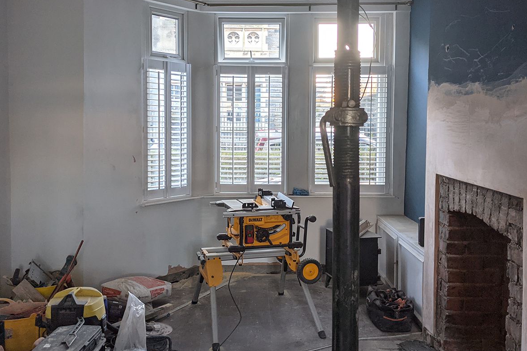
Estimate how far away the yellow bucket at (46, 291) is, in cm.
353.5
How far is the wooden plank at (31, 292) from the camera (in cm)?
344.9
